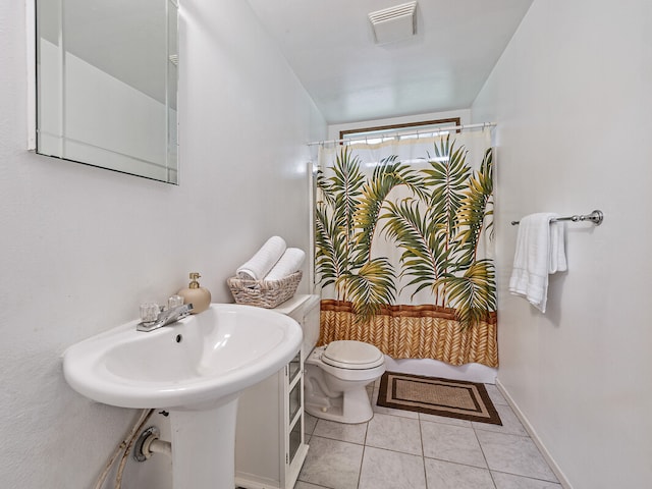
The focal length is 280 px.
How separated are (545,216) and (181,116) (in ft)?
5.18

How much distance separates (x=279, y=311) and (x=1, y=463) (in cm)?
81

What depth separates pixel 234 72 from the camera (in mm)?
1354

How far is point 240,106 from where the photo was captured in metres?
1.40

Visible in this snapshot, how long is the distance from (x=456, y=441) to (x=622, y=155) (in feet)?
5.06

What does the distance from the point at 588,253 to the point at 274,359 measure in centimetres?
127

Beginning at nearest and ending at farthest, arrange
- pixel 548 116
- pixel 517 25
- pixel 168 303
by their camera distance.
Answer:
pixel 168 303 < pixel 548 116 < pixel 517 25

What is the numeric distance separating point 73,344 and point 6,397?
0.45 feet

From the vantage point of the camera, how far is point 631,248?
91 centimetres

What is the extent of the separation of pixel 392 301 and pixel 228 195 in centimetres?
155

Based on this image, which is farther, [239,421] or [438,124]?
[438,124]

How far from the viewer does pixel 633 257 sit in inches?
35.6

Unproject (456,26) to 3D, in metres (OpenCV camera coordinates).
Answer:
(0.77, -1.27, 1.67)

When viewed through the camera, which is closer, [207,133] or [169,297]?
[169,297]

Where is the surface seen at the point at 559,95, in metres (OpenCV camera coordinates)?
(1.06, -0.68, 1.29)

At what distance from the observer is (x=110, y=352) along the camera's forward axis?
2.12 feet

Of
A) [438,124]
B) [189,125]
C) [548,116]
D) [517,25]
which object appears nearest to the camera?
[189,125]

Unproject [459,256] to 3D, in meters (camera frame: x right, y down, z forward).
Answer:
(1.00, 0.09, 2.13)

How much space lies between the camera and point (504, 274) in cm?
191

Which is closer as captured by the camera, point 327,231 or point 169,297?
point 169,297

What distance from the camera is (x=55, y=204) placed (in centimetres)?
64

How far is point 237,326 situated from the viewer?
978mm

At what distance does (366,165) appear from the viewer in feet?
7.64
